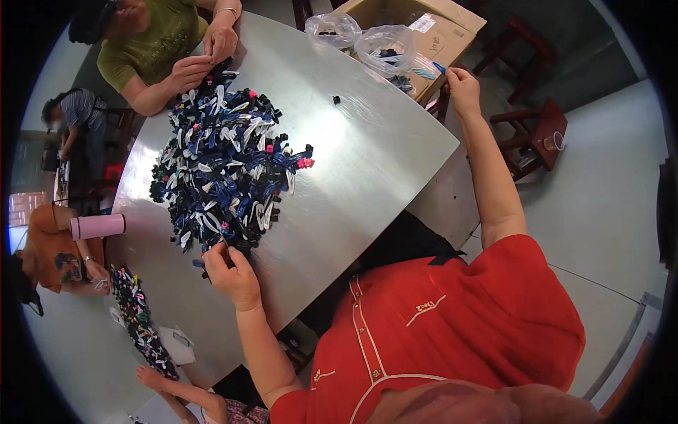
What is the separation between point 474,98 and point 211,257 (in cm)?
53.4

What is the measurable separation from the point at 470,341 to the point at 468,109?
0.361 metres

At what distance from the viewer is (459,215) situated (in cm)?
106.4

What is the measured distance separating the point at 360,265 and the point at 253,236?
26.7 centimetres

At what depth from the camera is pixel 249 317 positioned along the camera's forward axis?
327mm

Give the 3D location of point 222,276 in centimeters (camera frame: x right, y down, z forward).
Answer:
(-19.7, 10.0, 30.1)

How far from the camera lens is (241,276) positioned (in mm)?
318

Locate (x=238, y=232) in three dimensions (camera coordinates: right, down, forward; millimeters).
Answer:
(-185, 31, 347)

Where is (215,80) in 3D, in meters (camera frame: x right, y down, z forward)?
(-0.281, -0.292, 0.344)

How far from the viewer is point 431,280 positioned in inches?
10.40

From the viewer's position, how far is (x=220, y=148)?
30.3 centimetres

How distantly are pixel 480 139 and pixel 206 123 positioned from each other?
1.636 ft

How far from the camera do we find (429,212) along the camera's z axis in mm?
1037

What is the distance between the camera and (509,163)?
83.8 cm

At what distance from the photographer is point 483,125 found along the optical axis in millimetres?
306

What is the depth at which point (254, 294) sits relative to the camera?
0.329 metres
